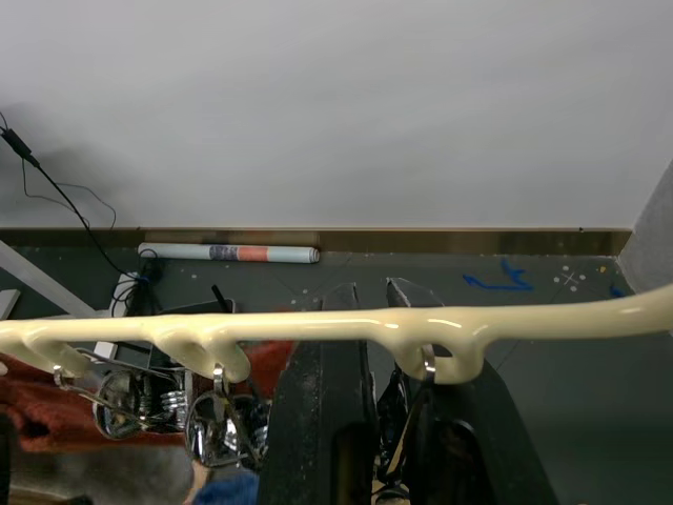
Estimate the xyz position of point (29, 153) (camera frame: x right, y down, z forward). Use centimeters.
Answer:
(-65.5, -20.8, 85.7)

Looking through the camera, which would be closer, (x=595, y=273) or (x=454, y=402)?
(x=454, y=402)

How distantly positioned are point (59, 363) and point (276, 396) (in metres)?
0.044

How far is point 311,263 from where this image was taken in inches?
46.49

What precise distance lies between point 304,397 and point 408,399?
0.059 ft

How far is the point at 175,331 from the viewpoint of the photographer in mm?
66

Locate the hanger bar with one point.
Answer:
[347,328]

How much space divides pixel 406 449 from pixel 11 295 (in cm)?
155.1

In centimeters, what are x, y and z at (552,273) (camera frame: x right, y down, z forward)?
(56.8, 5.9, 108.0)

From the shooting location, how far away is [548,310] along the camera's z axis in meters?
0.063

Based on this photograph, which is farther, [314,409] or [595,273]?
[595,273]

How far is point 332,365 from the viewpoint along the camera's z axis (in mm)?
67

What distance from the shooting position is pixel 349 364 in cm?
6.7

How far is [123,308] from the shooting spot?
3.596ft

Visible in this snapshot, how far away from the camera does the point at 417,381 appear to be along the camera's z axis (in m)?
0.068

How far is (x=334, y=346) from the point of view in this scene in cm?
7.0

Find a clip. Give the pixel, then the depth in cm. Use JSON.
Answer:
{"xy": [427, 363], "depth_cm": 6.4}

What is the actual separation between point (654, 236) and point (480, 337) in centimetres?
107.7
